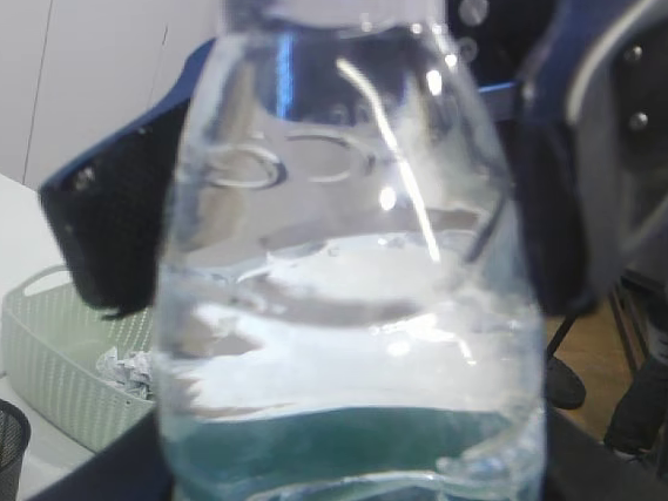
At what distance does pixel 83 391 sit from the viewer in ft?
1.668

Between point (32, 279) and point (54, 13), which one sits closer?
point (32, 279)

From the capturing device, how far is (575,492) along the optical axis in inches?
2.76

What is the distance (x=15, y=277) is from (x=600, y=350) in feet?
9.476

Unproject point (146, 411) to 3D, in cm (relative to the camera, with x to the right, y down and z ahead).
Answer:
(-15.6, 13.4, 49.0)

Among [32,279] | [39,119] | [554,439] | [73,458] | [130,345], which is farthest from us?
[39,119]

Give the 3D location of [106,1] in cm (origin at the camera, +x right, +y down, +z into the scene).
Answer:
(-50.5, -55.3, 128.8)

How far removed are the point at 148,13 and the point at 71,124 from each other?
0.335 meters

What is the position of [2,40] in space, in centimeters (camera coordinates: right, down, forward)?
(-62.5, -39.8, 110.1)

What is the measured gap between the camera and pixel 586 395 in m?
2.515

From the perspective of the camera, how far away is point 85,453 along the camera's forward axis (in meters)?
0.541

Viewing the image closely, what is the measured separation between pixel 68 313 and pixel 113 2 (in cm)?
94.5

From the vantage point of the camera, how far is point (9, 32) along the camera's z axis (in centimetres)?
110.6

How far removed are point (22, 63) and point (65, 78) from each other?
0.401ft

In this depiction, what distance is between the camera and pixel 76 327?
0.642 meters

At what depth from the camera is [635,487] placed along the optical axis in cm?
7.2

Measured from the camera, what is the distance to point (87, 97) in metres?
1.381

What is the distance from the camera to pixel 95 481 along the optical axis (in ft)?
0.245

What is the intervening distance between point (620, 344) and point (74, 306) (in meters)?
3.101

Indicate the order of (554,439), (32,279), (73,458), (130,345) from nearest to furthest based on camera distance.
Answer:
(554,439), (73,458), (32,279), (130,345)

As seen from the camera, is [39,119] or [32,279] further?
[39,119]

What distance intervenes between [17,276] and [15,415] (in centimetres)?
35.5
